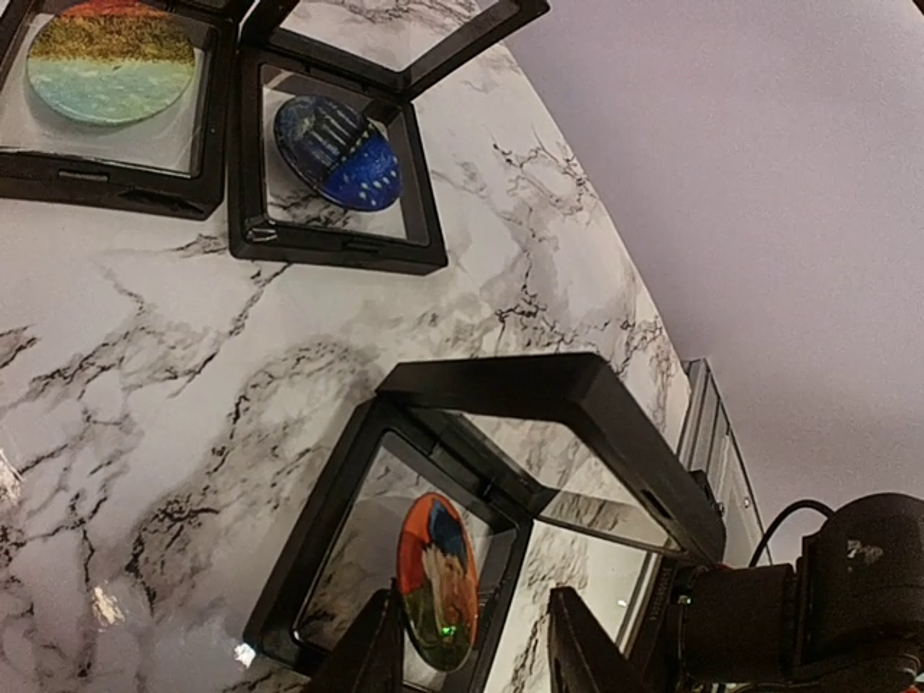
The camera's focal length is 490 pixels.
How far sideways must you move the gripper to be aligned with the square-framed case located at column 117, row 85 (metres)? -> 0.082m to the left
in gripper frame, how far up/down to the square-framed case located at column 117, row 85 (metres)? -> 0.110m up
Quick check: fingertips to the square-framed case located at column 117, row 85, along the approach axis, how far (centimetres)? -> about 3.5cm
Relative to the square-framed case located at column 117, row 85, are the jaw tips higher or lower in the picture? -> lower
